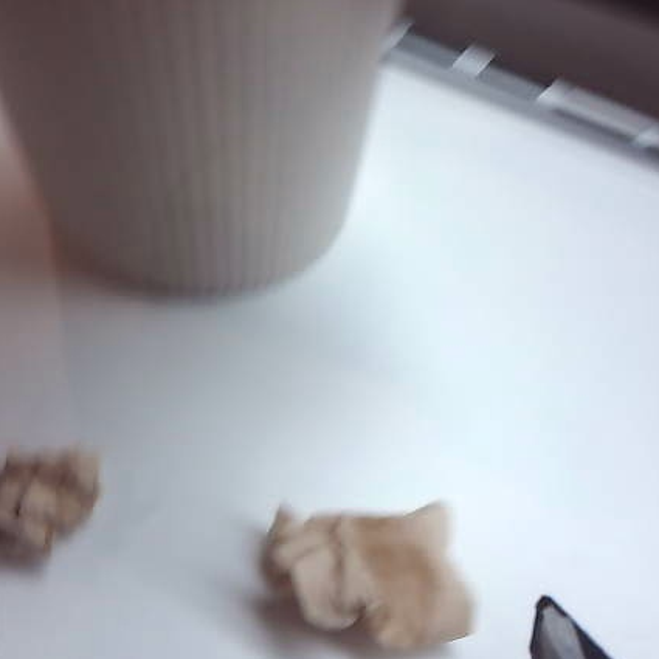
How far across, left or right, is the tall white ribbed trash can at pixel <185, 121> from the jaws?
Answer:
0.052 m left
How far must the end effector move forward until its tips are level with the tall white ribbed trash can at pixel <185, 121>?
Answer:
0.221 m
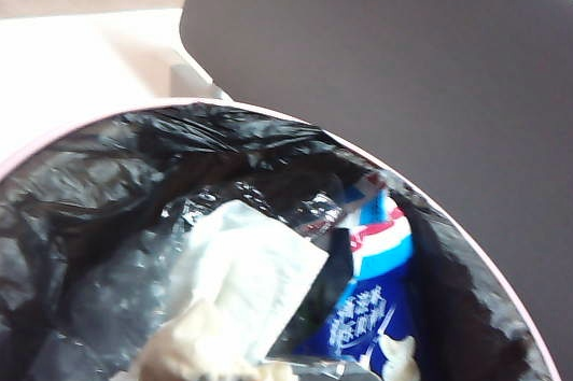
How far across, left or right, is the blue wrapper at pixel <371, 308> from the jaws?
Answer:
0.056 m right
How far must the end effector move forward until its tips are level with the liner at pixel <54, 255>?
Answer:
0.079 m
